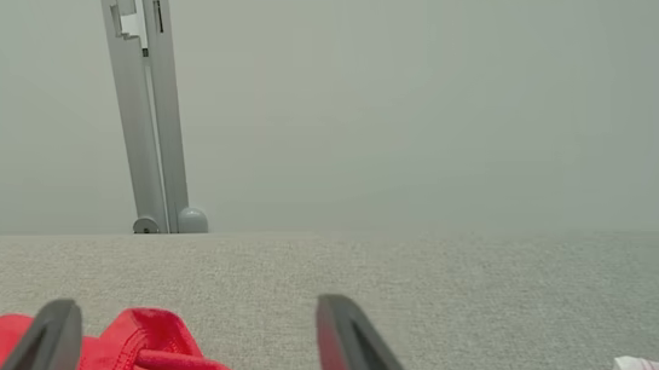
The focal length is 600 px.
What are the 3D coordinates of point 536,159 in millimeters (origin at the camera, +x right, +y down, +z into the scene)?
(233, -26, 782)

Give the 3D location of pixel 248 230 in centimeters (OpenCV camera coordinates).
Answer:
(-10.6, 6.0, 80.0)

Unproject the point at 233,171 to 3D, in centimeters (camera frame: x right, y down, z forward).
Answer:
(-12.0, -1.9, 77.0)

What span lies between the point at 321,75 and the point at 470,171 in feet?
0.706

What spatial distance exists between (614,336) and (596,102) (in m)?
0.457

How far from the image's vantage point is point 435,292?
0.388 m

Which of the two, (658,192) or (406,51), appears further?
(658,192)

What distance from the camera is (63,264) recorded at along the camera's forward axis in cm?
40.5

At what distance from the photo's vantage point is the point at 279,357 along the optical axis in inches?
12.46

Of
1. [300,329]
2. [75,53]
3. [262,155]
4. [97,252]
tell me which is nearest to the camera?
[300,329]

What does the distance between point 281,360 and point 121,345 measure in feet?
0.326

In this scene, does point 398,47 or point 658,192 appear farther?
point 658,192

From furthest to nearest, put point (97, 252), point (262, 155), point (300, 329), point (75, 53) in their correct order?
point (262, 155), point (75, 53), point (97, 252), point (300, 329)

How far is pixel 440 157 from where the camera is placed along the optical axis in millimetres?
774

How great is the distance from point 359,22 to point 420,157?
176mm

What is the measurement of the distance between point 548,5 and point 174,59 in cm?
40.0

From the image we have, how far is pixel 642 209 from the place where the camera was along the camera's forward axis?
32.02 inches

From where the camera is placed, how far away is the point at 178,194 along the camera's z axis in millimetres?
777

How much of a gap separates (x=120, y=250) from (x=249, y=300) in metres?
0.128

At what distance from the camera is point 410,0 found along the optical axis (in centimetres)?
70.3

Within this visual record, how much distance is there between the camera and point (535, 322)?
0.363m

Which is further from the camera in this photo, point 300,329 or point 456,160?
point 456,160

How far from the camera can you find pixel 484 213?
80.6 centimetres
